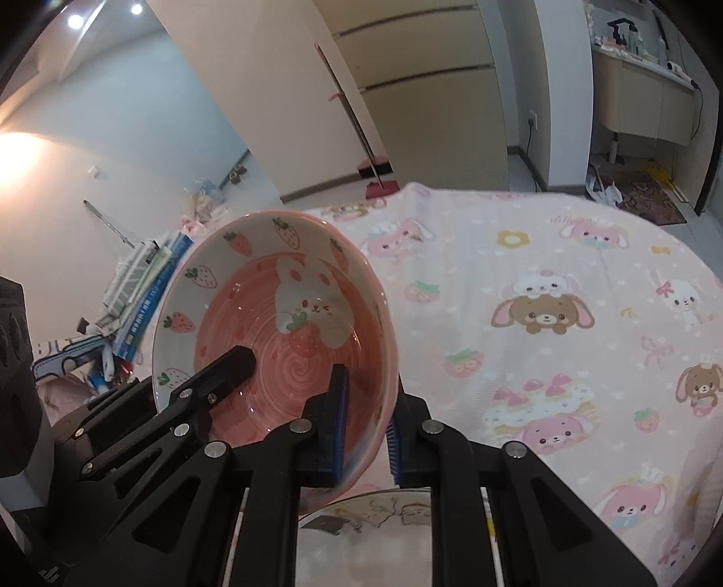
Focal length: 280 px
Q: Give the depth of the surface at (x=524, y=125) relative to the camera. Use millimetres.
A: 1090
Q: What is the distance between the camera and the surface at (x=245, y=378), in millimetres?
A: 136
Q: Which object has the greater depth, the surface at (x=406, y=200) or the surface at (x=429, y=402)?
A: surface at (x=406, y=200)
